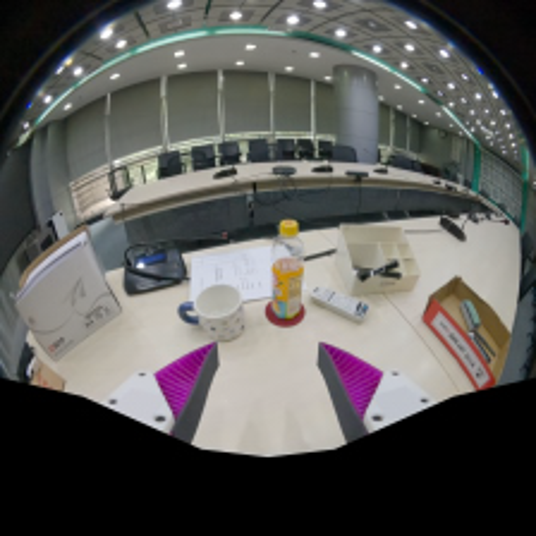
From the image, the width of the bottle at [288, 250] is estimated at 2.0 inches.
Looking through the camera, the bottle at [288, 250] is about 13.6 inches away.
